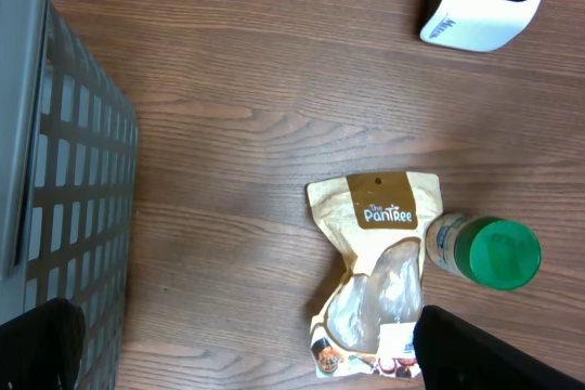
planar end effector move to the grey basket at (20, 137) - Left 81 millimetres, up 36 millimetres
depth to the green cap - 320 millimetres
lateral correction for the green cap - Right 232 millimetres
